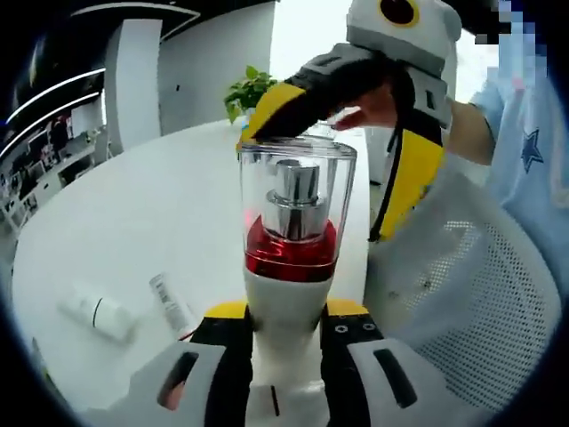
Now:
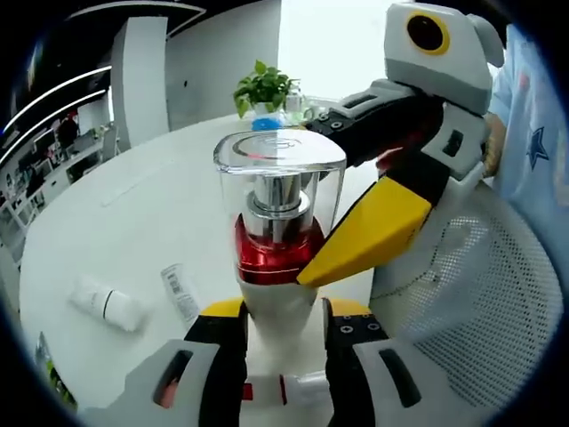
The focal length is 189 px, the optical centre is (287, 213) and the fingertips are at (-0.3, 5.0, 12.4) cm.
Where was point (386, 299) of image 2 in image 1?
[378, 304]
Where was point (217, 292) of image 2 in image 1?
[206, 301]
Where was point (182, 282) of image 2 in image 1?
[170, 292]
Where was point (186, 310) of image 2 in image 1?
[174, 320]
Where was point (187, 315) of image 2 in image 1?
[175, 325]
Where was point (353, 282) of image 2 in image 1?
[347, 285]
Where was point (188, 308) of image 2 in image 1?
[177, 318]
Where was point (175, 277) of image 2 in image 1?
[163, 287]
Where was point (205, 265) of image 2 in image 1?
[194, 274]
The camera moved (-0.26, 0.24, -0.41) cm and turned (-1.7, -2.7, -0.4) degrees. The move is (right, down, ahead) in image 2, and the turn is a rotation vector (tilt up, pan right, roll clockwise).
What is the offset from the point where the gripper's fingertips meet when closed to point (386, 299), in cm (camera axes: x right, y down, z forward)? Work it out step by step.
Same point in image 1: (378, 304)
Lens distortion: too large to triangulate
Estimated depth ~ 17.7 cm
Right of the camera ~ 11.1 cm
Down from the camera ~ 9.7 cm
Offset = (right, down, depth) - fingertips = (11.1, 9.7, 17.7) - (-0.3, 5.0, 12.4) = (11.4, 4.7, 5.3) cm
Between the fingers? no
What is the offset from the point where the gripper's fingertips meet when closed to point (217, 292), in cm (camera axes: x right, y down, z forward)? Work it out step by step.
Same point in image 1: (206, 301)
Lens distortion: too large to triangulate
Estimated depth ~ 18.3 cm
Right of the camera ~ -7.7 cm
Down from the camera ~ 8.5 cm
Offset = (right, down, depth) - fingertips = (-7.7, 8.5, 18.3) - (-0.3, 5.0, 12.4) = (-7.4, 3.5, 5.9) cm
Between the fingers? no
